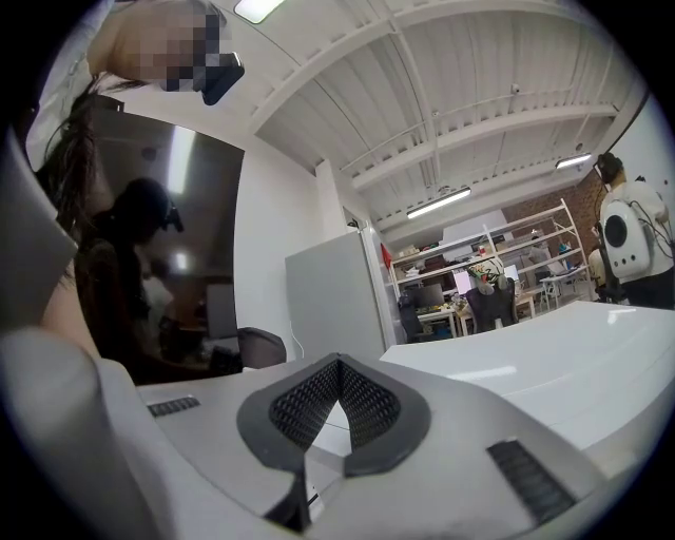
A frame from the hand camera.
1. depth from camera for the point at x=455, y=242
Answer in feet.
8.5 ft
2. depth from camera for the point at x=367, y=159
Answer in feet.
6.2 ft
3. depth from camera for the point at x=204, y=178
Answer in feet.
1.1 ft
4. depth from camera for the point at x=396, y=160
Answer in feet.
6.1 ft
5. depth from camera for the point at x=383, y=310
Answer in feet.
2.2 ft
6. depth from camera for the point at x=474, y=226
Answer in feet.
10.5 ft
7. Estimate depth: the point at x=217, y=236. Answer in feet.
1.1 ft
